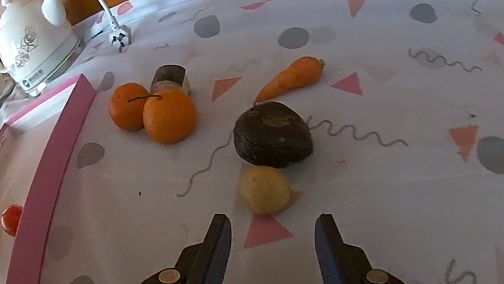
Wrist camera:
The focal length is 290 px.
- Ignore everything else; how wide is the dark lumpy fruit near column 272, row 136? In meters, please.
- About 0.043 meters
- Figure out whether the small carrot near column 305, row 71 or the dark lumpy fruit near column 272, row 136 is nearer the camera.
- The dark lumpy fruit
